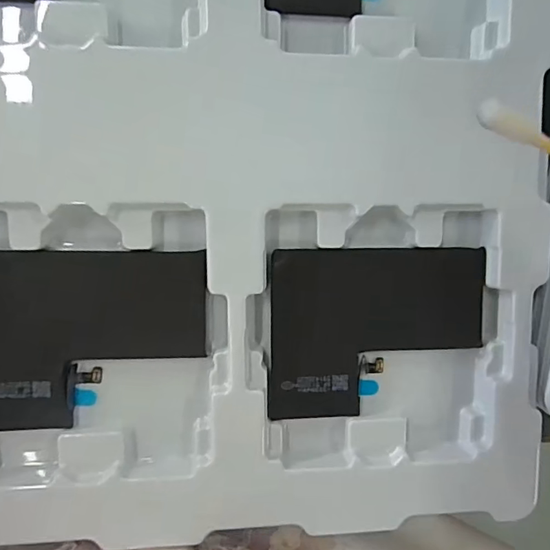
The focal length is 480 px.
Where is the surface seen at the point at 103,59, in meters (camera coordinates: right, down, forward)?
(-0.052, -0.067, 0.149)

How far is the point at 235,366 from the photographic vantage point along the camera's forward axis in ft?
0.530

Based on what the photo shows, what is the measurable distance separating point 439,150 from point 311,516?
0.134m

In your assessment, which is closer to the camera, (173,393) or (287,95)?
(287,95)

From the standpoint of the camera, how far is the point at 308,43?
16.0 centimetres

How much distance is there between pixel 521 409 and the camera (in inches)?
6.64

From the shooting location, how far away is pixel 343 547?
182mm

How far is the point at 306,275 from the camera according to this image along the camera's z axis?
166 millimetres

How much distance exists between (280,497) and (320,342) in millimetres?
55

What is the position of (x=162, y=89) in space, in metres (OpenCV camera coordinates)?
(-0.035, -0.059, 0.152)

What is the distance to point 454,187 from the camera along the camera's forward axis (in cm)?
15.7

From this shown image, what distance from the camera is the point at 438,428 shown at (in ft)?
0.589

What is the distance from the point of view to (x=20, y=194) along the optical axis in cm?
15.3

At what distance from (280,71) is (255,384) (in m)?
0.105

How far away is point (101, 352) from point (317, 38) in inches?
5.14

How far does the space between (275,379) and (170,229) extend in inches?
2.51

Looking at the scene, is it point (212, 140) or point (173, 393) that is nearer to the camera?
point (212, 140)

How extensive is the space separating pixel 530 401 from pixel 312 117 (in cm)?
12.8

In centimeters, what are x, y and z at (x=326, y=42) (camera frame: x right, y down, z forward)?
(1.8, -8.0, 16.0)

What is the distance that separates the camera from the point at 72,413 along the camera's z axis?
0.171 meters
